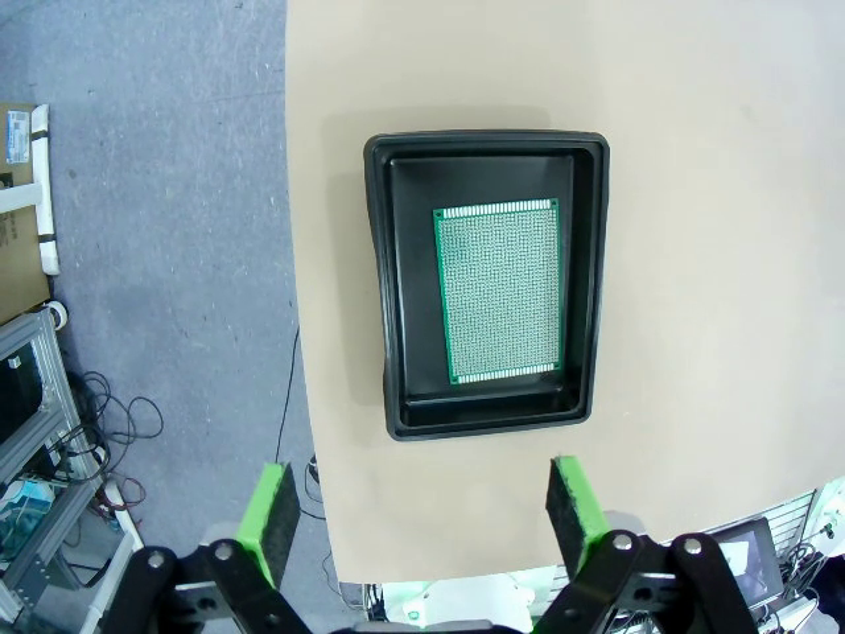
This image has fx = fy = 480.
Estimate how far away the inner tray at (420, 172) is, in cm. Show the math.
Physical size ≈ 13.1 cm
Edges: (381, 288), (600, 271)
Apparent size = √((600 − 381)² + (288 − 271)²) = 220 px
Distance = focal length × physical size ÷ apparent size = 480 × 13.1 ÷ 220 = 28.6 cm
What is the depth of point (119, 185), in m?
1.035
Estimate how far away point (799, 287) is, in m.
0.329
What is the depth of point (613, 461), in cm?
36.7
